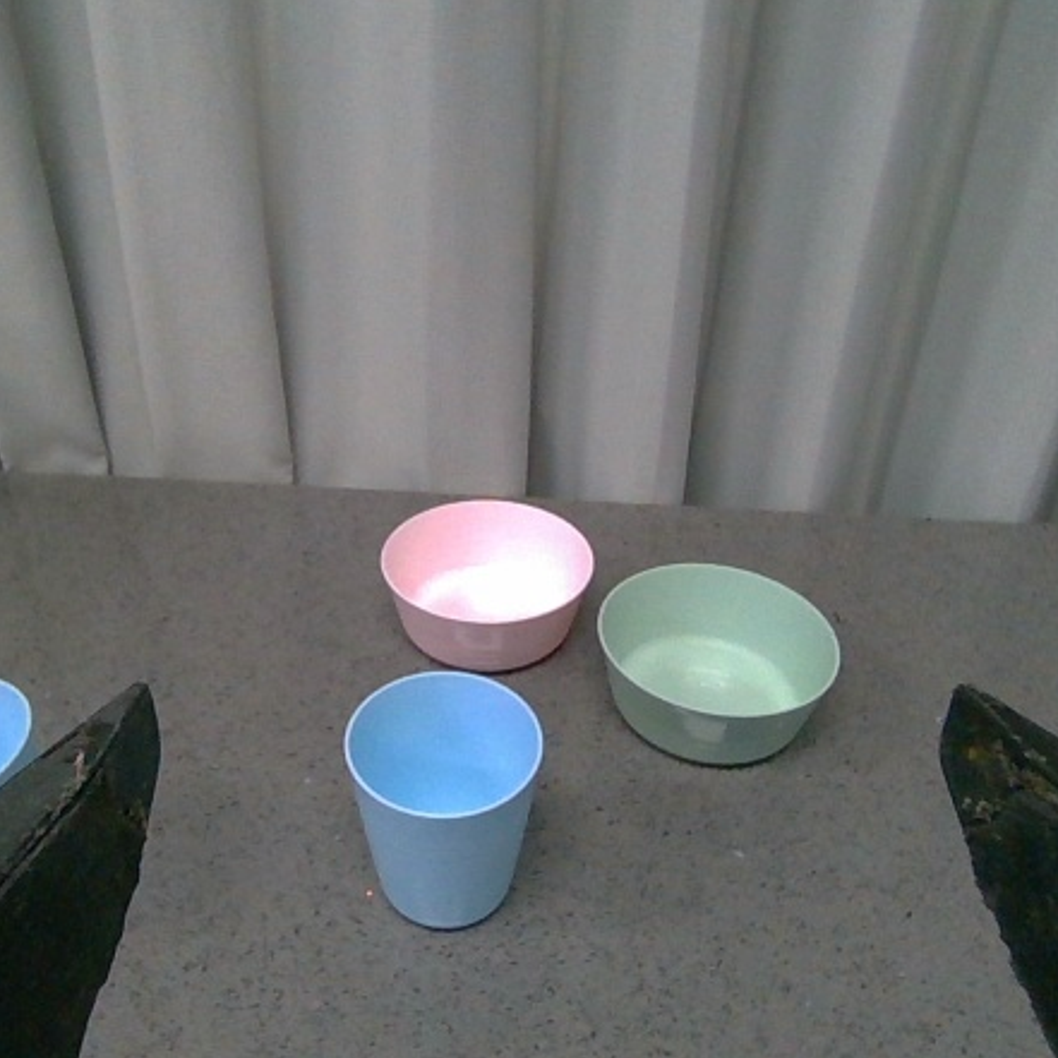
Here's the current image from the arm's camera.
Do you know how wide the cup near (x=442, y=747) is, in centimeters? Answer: 6.3 centimeters
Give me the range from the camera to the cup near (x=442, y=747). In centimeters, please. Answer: 41.3 centimeters
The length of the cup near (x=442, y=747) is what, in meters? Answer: 0.100 meters
